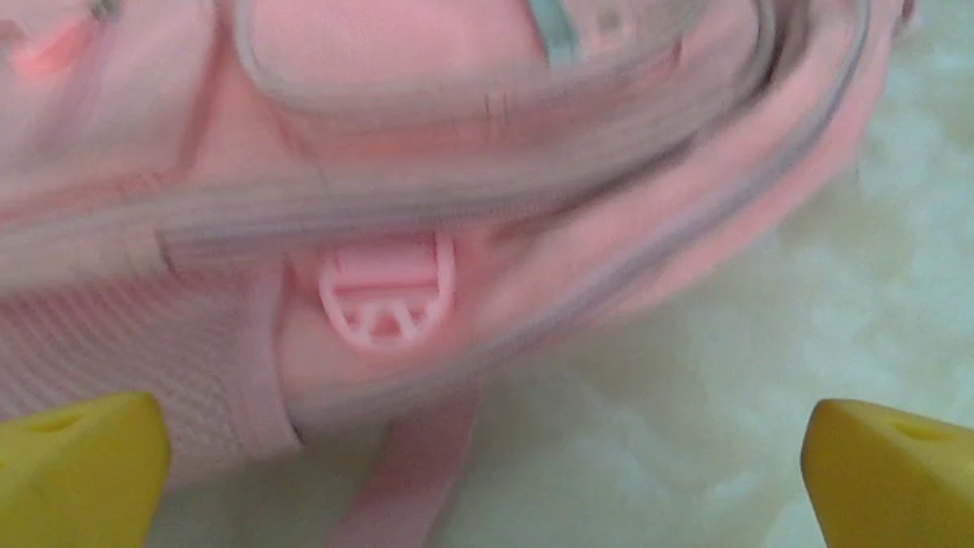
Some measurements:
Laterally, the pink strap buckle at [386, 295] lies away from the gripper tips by 23 mm to the left.
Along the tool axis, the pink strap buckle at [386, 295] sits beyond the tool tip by 57 mm.
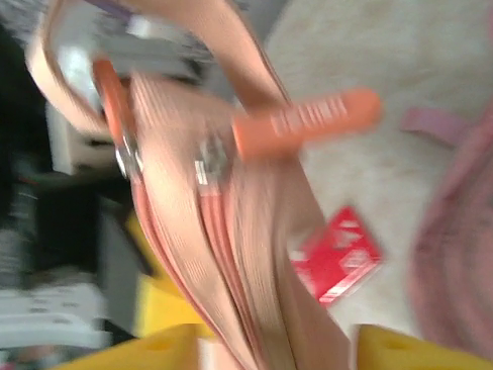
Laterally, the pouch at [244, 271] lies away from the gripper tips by 9 mm to the left.
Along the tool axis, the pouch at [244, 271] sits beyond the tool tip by 21 mm.
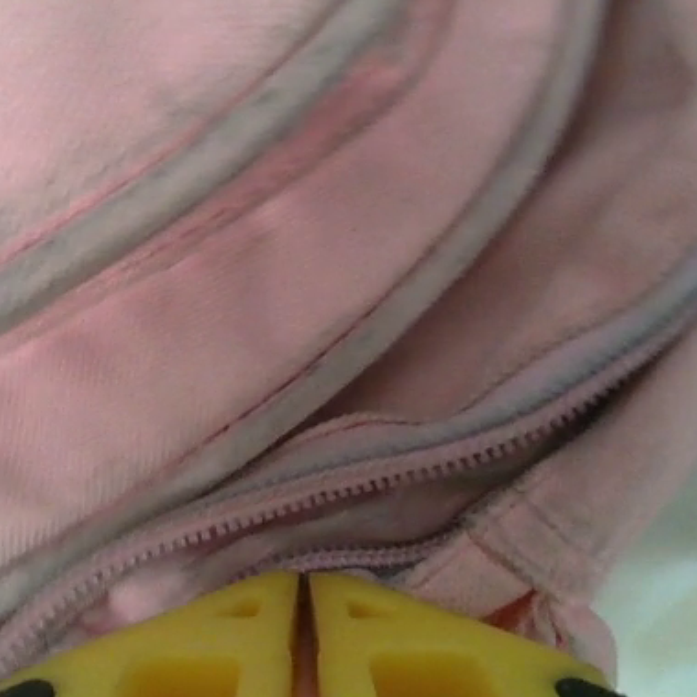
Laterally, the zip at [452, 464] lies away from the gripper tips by 20 mm to the right.
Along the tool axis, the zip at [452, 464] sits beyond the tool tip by 13 mm.
